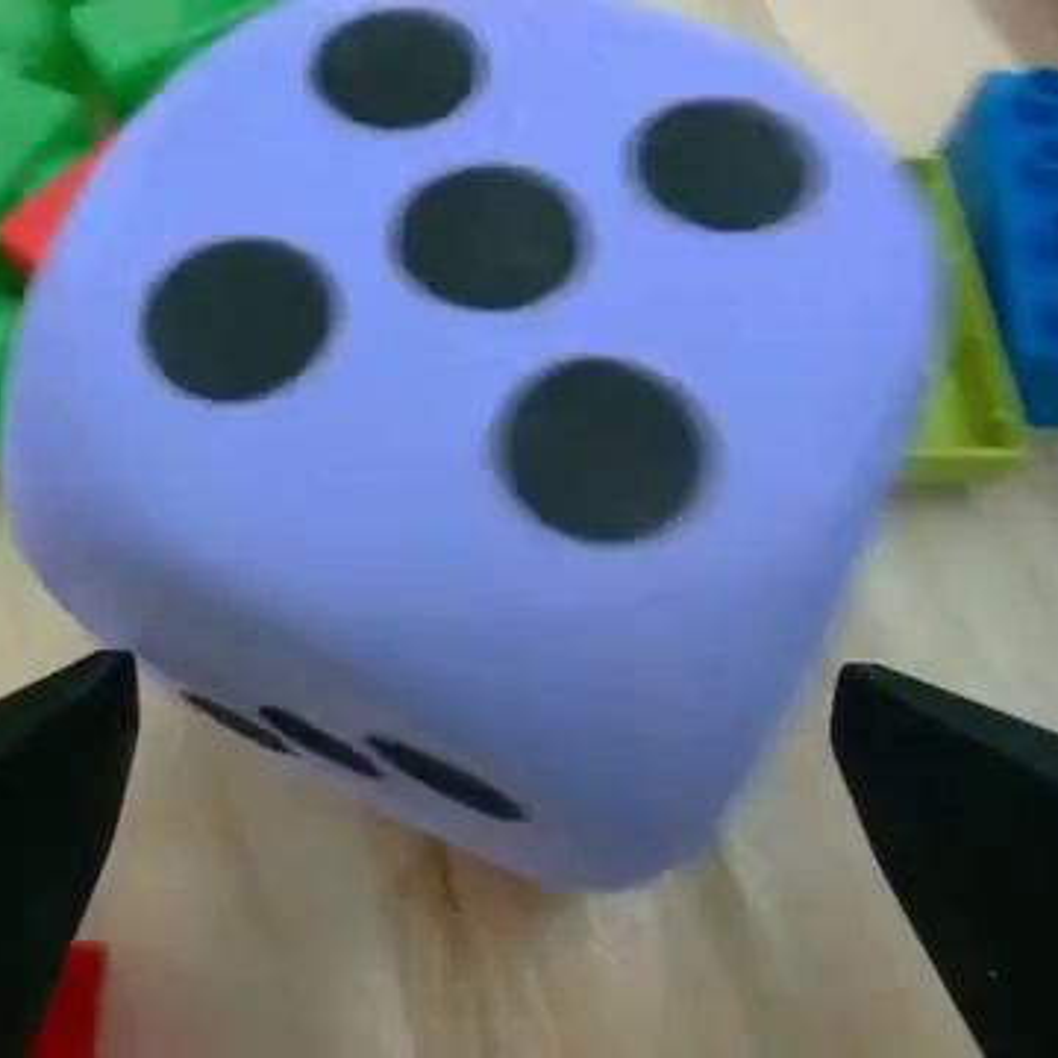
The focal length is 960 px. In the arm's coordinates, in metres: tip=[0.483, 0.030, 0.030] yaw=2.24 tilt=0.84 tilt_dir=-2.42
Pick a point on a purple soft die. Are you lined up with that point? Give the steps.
Purple soft die: pixel (456, 412)
Spot straight below the gripper: (492, 695)
Offset right in the picture: about -0.003 m
Offset up in the picture: about 0.010 m
Picture right, in the arm's axes = (cos(yaw), sin(yaw)) = (cos(2.24), sin(2.24)) = (-0.620, 0.784)
Picture up, in the arm's axes = (-sin(yaw), cos(yaw)) = (-0.784, -0.620)
Move = offset right * picture right + offset up * picture up = -0.003 * (-0.620, 0.784) + 0.010 * (-0.784, -0.620) = (-0.006, -0.009) m
New position = tip + move = (0.483, 0.030) + (-0.006, -0.009) = (0.477, 0.021) m
Distance to move = sqrt((-0.006)^2 + (-0.009)^2) = 0.011 m
Lined up (within 0.02 m)? 0.011 < 0.02, so yes
